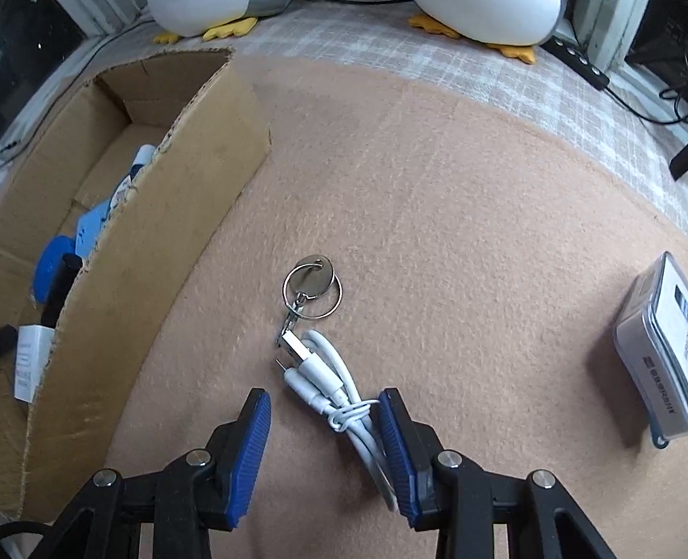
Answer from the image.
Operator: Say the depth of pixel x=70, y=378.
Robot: That's 9 cm.
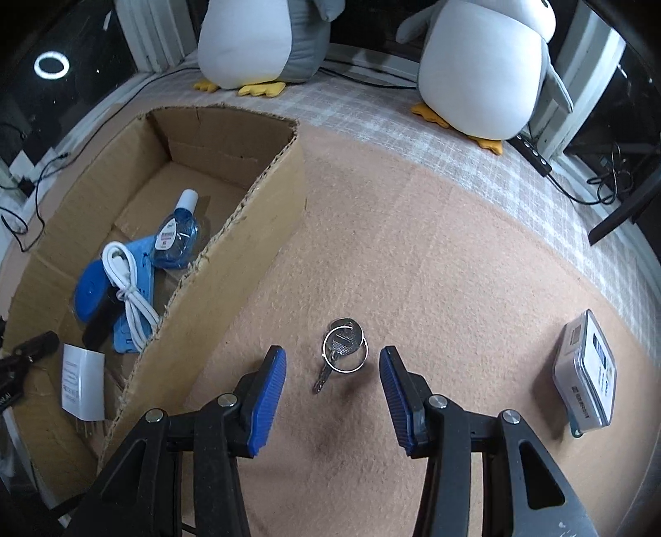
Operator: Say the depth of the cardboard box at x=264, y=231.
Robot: That's 11 cm.
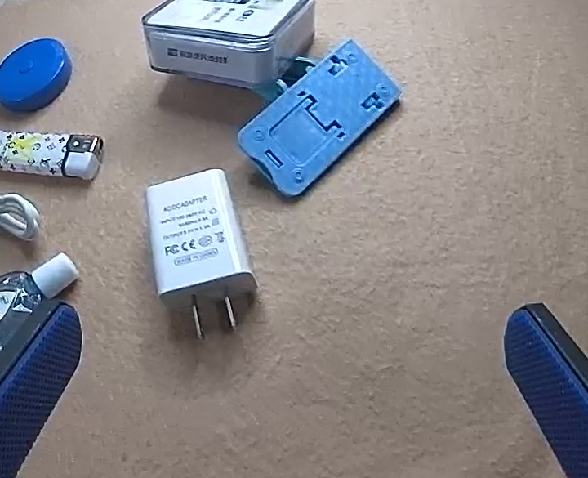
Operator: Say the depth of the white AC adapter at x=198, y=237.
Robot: That's 18 cm.
